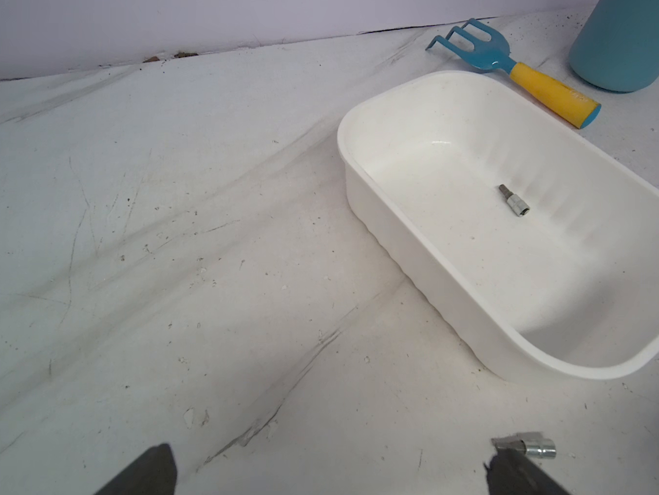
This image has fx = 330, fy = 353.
Operator: Which lateral direction should the end effector move to line up with the yellow handle?
Options: right | left
Robot: right
Operator: which way from the plain white plastic storage box seen at x=566, y=289 are the jaws in the image, right or left?
Options: left | right
Robot: left
Operator: For the gripper to back away from the yellow handle, is the correct image-space direction up or down?
Options: down | up
Robot: down
